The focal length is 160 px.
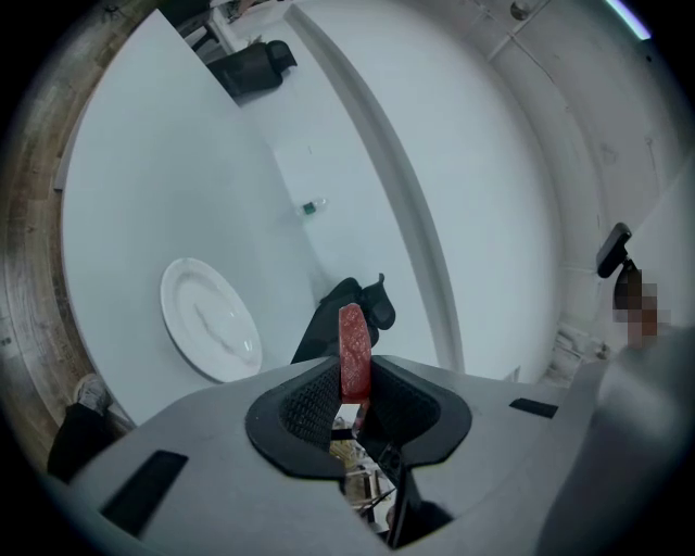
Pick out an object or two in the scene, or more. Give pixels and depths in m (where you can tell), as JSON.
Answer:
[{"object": "plate", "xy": [206, 320], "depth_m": 0.153}, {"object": "meat", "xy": [353, 349]}]

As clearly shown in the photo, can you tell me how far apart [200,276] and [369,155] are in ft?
3.58

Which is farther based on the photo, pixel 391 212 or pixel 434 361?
pixel 434 361

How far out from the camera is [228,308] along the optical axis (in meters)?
0.20

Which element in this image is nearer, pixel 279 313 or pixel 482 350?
pixel 279 313

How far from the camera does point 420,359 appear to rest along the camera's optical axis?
3.778 feet

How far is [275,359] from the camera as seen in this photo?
259 mm

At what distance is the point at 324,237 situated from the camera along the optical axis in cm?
95.5

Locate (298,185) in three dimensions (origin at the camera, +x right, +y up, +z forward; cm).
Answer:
(-31.6, 55.7, 89.3)

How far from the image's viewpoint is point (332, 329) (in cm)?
69.2

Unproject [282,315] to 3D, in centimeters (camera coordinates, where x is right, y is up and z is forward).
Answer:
(-15.4, -8.8, 35.5)

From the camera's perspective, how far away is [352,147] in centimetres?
87.1

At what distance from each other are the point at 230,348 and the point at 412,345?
3.947 feet

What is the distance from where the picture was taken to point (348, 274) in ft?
3.28

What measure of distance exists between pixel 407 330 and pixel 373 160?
45.63 inches

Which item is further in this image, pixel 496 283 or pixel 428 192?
pixel 496 283

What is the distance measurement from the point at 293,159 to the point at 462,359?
1.82 m

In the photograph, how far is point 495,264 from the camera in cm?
90.1
